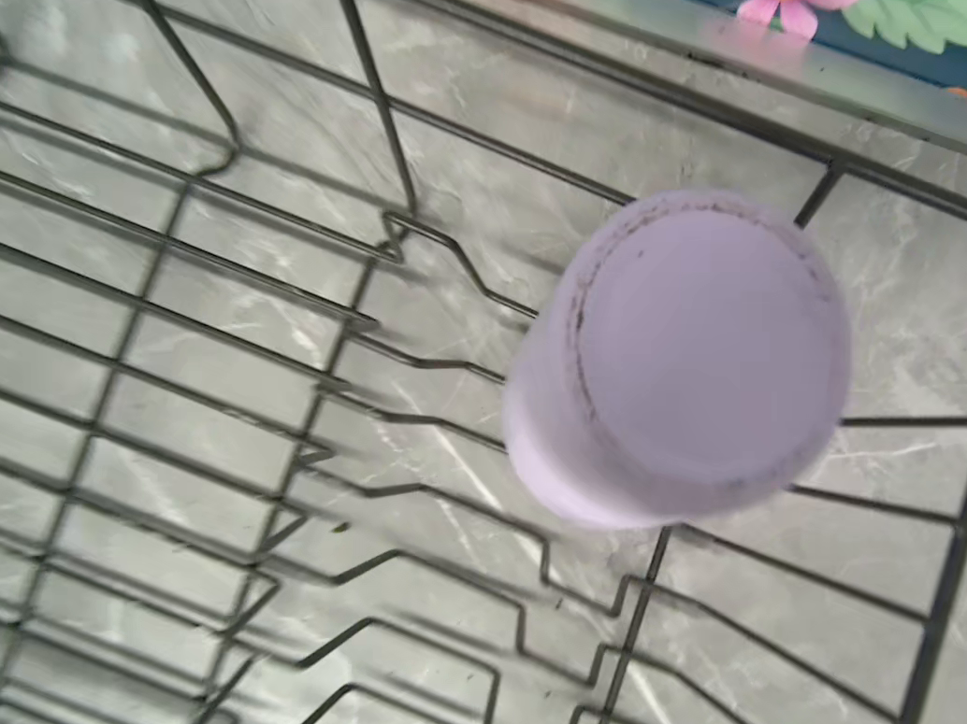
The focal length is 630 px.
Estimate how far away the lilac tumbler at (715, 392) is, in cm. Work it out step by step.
Real span ~ 5.8 cm
Edge pixels: (553, 294), (818, 455)
Span in pixels = sqrt((818 - 553)**2 + (455 - 294)**2) = 310 px
Depth = focal length * real span / span in pixels = 630 * 5.8 / 310 = 11.8 cm
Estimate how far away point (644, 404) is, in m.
0.12
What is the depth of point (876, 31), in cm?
29.0
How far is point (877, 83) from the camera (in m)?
0.30
